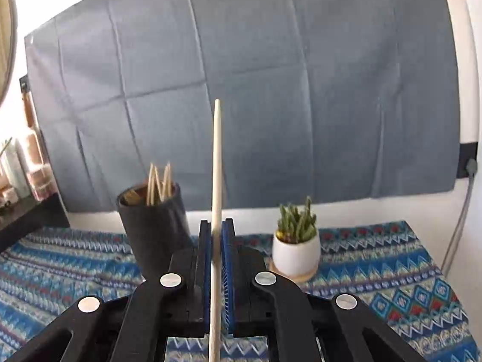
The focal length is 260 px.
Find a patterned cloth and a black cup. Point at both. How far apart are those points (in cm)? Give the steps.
Patterned cloth: at (22, 288), depth ≈ 41.9 cm
Black cup: at (158, 230), depth ≈ 38.2 cm
Gap in the image plane ≈ 37.4 cm
Depth gap = 41.9 − 38.2 = 3.7 cm
Total distance = √(gap in the image plane² + depth gap²) = √(37.4² + 3.7²) = 37.6 cm
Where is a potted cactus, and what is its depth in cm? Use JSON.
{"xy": [295, 238], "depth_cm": 37.4}
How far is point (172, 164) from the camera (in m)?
0.629
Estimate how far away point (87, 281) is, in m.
0.446
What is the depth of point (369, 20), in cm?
40.7
